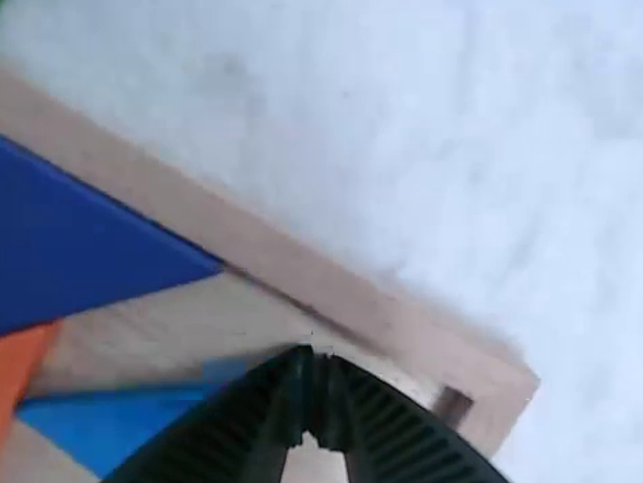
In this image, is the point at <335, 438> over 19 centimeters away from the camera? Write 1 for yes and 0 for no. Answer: 0
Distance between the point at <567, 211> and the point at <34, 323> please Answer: approximately 10.0 centimeters
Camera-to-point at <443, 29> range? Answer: approximately 10.7 centimeters
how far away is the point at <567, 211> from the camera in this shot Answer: approximately 11.4 centimeters
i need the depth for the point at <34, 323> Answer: approximately 11.1 centimeters
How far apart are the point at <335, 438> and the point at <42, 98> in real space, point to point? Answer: approximately 7.5 centimeters
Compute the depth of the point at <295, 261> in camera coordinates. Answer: approximately 11.2 centimeters
